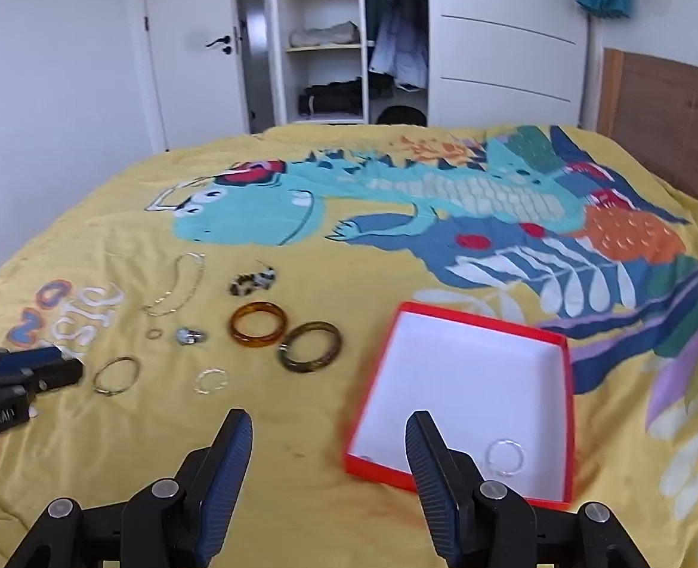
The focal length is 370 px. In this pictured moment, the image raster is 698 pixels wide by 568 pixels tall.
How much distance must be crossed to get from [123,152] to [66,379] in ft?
7.78

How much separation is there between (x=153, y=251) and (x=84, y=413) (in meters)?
0.36

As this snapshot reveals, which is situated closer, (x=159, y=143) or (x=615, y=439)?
(x=615, y=439)

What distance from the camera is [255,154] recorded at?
1.07 m

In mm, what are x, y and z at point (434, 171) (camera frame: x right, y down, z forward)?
(215, -284, 878)

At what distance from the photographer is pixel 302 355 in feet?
1.37

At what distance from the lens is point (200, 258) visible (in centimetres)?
58.6

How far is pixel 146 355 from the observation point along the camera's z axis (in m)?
0.42

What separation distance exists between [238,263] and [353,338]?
0.25 metres

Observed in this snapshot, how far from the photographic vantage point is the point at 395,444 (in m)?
0.32

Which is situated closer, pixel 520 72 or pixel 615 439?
pixel 615 439

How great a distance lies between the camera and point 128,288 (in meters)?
0.53

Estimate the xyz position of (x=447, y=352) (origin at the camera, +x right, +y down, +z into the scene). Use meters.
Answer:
(0.114, 0.077, 0.411)

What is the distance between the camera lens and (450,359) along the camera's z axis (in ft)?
1.32

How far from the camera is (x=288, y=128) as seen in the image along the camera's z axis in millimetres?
1251

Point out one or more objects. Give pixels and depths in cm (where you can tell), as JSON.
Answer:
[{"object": "red box", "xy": [568, 395], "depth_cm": 31.4}, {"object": "yellow bedspread", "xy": [321, 545], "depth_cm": 23.8}, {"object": "amber bangle", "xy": [258, 325]}]

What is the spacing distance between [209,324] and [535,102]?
165.3 centimetres
